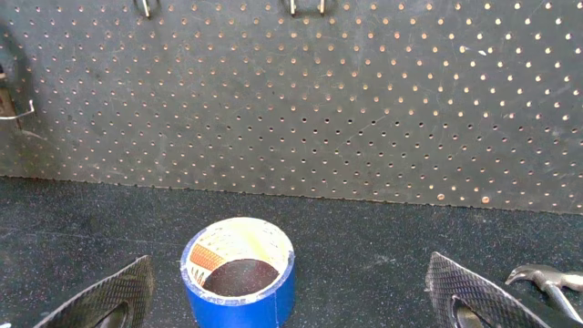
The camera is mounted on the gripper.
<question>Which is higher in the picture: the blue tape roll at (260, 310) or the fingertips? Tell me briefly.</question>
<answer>In the picture, the fingertips appear higher than the blue tape roll at (260, 310).</answer>
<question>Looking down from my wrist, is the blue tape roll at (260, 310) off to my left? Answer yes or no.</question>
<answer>yes</answer>
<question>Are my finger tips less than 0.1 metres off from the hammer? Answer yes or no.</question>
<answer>no</answer>
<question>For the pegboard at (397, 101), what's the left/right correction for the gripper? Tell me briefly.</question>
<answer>Roughly 0.109 metres right for the pegboard.</answer>
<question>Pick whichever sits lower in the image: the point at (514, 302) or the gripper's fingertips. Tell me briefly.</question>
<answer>The point at (514, 302) is lower in the image.</answer>
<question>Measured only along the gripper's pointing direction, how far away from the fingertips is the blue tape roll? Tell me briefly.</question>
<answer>About 0.067 metres along the axis.</answer>
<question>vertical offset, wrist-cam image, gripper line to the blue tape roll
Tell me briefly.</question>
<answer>Roughly 0.120 metres down.</answer>
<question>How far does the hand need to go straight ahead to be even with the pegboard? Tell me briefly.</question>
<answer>0.238 metres more.</answer>
